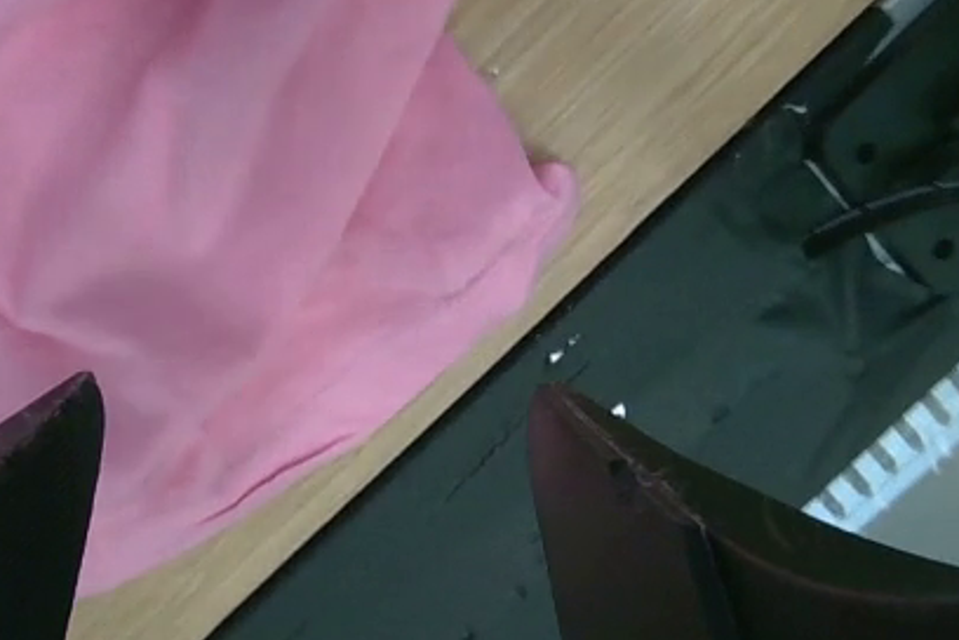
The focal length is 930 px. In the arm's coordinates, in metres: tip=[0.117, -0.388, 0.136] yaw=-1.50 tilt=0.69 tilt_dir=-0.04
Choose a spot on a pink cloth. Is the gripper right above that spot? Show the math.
Pink cloth: pixel (19, 57)
Going straight down, the gripper lands at: (291, 279)
Offset right in the image ≈ -0.071 m
Offset up in the image ≈ 0.061 m
Image right, in the arm's axes = (cos(yaw), sin(yaw)) = (cos(-1.50), sin(-1.50)) = (0.071, -0.997)
Image up, in the arm's axes = (-sin(yaw), cos(yaw)) = (0.997, 0.071)
Move = offset right × image right + offset up × image up = -0.071 × (0.071, -0.997) + 0.061 × (0.997, 0.071) = (0.056, 0.075) m
Goal = tip + move = (0.117, -0.388) + (0.056, 0.075) = (0.173, -0.313) m
Length of the move = √(0.056² + 0.075²) = 0.094 m
Lined up (within 0.02 m)? 0.094 ≥ 0.02, so no
